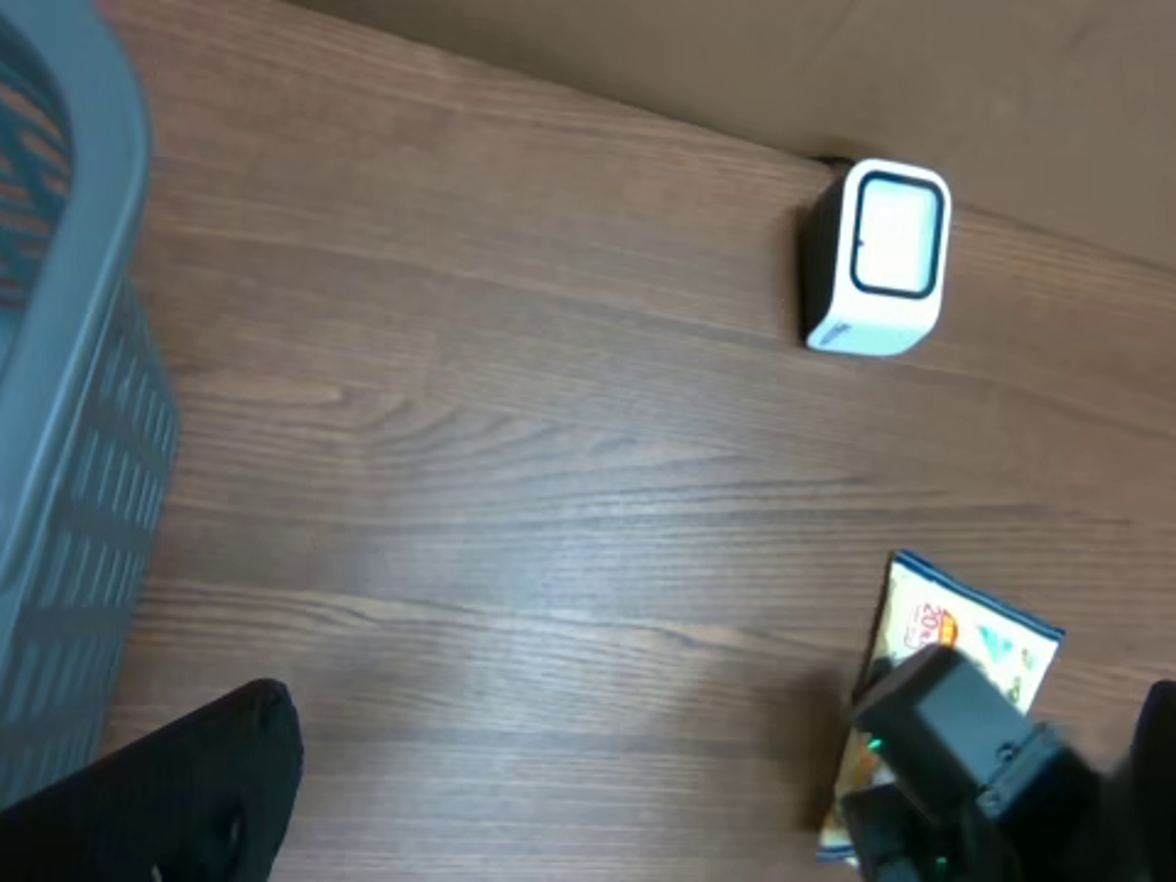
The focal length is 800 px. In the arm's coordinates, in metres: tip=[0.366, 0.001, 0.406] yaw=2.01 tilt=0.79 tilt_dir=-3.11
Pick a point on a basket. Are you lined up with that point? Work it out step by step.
Basket: pixel (42, 380)
Spot straight below the gripper: (434, 659)
Offset right in the image ≈ -0.119 m
Offset up in the image ≈ 0.070 m
Image right, in the arm's axes = (cos(yaw), sin(yaw)) = (cos(2.01), sin(2.01)) = (-0.425, 0.905)
Image up, in the arm's axes = (-sin(yaw), cos(yaw)) = (-0.905, -0.425)
Move = offset right · image right + offset up · image up = -0.119 · (-0.425, 0.905) + 0.070 · (-0.905, -0.425) = (-0.013, -0.137) m
Target = tip + move = (0.366, 0.001) + (-0.013, -0.137) = (0.353, -0.136) m
Length of the move = √((-0.013)² + (-0.137)²) = 0.138 m
Lined up (within 0.02 m)? 0.138 ≥ 0.02, so no
